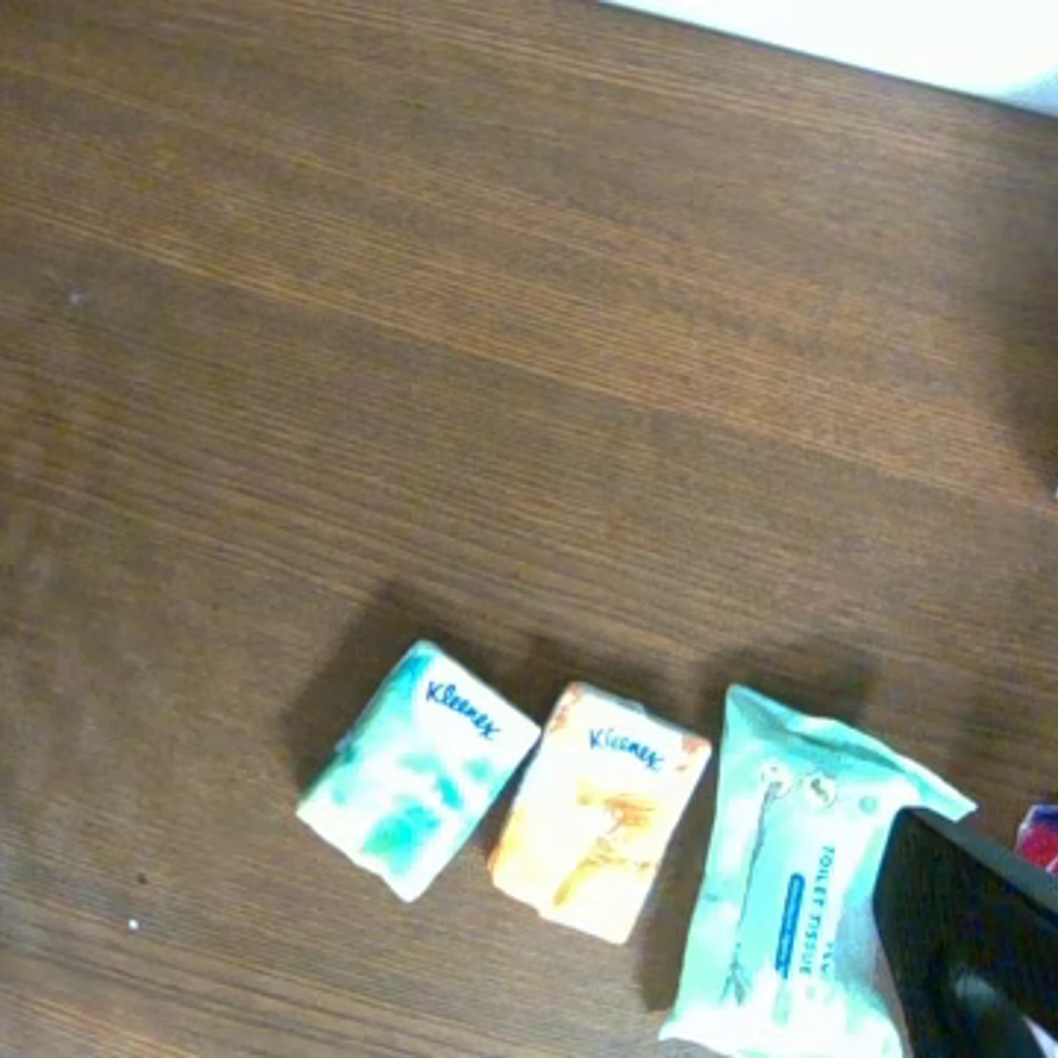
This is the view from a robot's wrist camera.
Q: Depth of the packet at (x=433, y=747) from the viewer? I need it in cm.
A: 32.7 cm
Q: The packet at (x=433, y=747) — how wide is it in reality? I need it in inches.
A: 2.1 in
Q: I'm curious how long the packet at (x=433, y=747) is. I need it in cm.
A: 7.5 cm
